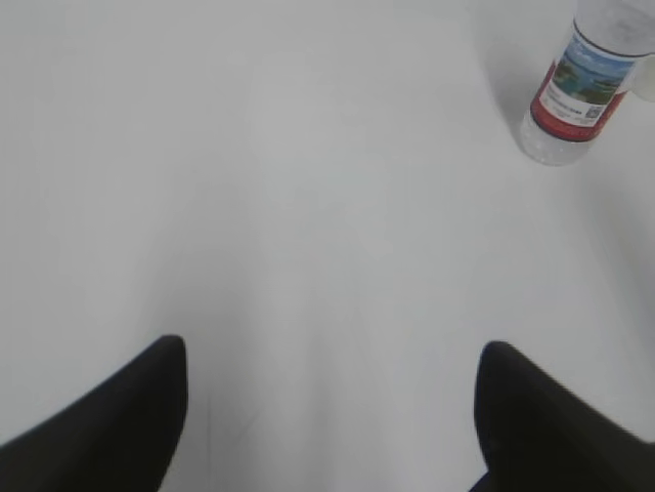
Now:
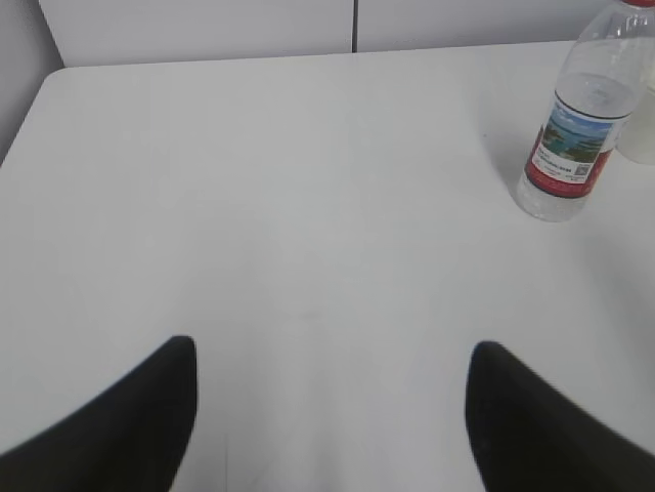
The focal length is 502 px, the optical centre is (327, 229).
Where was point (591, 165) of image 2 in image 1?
[603, 107]
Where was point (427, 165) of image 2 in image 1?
[424, 98]
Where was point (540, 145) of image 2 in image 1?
[551, 82]
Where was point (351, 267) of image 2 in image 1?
[338, 211]
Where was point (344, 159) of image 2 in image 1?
[334, 89]
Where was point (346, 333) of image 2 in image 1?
[330, 283]
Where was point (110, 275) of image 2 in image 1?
[77, 213]
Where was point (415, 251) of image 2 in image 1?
[406, 196]
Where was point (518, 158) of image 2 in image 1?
[523, 94]
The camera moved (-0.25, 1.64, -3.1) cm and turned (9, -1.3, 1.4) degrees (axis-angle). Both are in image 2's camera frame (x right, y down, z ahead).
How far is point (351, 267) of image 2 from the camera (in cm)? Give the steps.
In image 1: (338, 211)
Lens distortion: small
Without the rotation = (338, 211) rotated by (-9, 1.3, -1.4) degrees = (350, 290)
Shift in y = 290 − 267 = 23 px
Pixels from centre = 290 − 229 = 61 px
Depth = (focal length × move down − pixels from centre × move ahead) ÷ shift = (502 × 1.64 − 61 × (-3.1)) ÷ 23 = (823.28 − (-189.1)) ÷ 23 = 1012.38 ÷ 23 = 44.0 cm
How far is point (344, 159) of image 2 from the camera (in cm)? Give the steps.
In image 1: (334, 89)
Lens distortion: small
Without the rotation = (334, 89) rotated by (-9, 1.3, -1.4) degrees = (343, 171)
Shift in y = 171 − 159 = 12 px
Pixels from centre = 171 − 229 = -58 px
Depth = (focal length × move down − pixels from centre × move ahead) ÷ shift = (502 × 1.64 − (-58) × (-3.1)) ÷ 12 = (823.28 − 179.8) ÷ 12 = 643.48 ÷ 12 = 53.6 cm
